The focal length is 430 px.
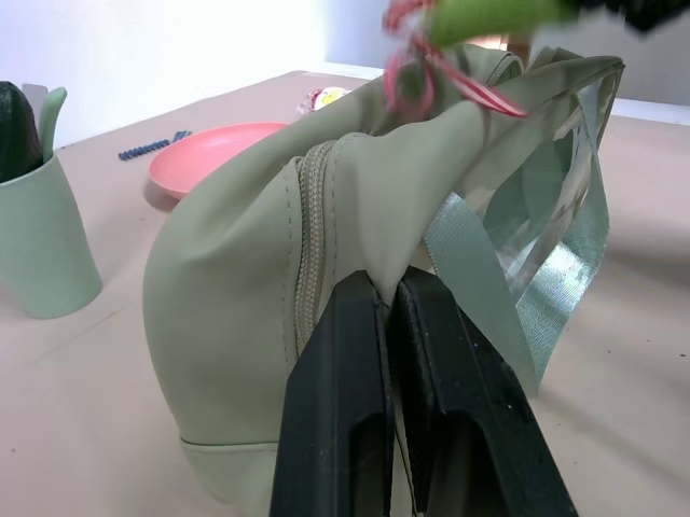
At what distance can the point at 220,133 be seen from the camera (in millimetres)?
512

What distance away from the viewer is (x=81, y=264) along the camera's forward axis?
11.44 inches

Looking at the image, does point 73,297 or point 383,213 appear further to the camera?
point 73,297

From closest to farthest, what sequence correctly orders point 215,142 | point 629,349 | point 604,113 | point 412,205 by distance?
point 412,205 < point 604,113 < point 629,349 < point 215,142

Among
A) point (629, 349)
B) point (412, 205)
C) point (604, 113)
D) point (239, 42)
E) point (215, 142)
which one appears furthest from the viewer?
point (239, 42)

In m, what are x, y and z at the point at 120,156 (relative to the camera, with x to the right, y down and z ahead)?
(-0.275, -0.123, 0.518)

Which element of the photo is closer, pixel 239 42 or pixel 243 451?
pixel 243 451

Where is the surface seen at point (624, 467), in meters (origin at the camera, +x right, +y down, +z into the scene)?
(0.129, 0.097, 0.192)

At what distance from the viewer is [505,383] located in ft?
0.206

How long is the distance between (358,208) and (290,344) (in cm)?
4.0

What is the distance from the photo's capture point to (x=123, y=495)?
7.41 inches

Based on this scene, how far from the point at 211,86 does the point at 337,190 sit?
0.736m

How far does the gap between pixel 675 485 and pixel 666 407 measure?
43 mm

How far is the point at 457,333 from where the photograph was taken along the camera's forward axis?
6.8cm

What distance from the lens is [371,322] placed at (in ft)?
0.230

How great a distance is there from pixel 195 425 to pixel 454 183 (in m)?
0.101

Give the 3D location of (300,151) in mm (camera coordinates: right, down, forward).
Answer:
(-13, -32, 128)

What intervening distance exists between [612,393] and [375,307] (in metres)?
0.214

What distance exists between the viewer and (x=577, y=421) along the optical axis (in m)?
0.212

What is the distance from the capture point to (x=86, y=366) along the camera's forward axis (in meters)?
0.254

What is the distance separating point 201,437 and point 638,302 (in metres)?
0.283

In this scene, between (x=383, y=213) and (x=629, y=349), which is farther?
(x=629, y=349)

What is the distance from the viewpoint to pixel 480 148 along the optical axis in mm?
113
